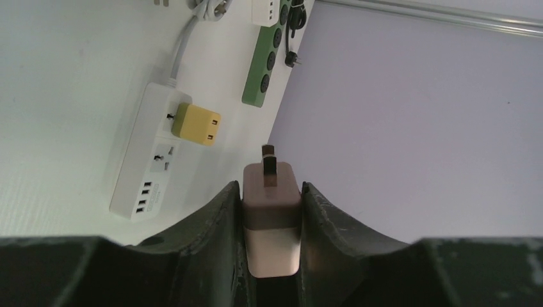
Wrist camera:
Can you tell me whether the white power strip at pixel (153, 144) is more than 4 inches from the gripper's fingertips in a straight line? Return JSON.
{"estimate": true}

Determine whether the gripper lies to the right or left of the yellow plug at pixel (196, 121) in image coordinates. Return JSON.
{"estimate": "right"}

